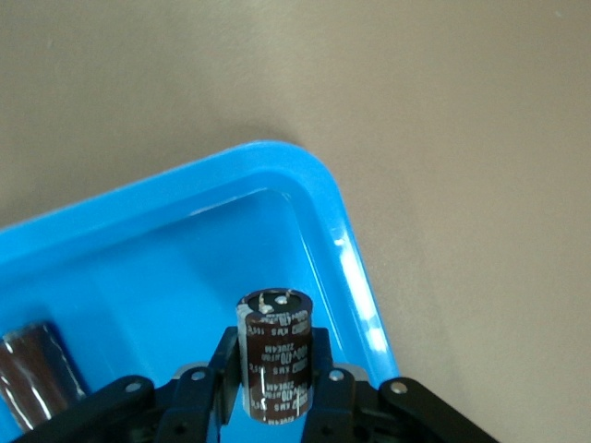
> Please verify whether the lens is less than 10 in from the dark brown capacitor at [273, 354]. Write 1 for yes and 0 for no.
1
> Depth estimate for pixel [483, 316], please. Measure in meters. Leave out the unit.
0.222
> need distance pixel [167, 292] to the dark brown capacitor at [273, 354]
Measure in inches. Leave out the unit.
3.8
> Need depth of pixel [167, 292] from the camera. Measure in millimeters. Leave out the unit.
203
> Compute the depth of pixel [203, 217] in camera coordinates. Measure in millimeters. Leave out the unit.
199
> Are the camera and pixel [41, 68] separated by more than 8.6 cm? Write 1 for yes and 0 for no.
1
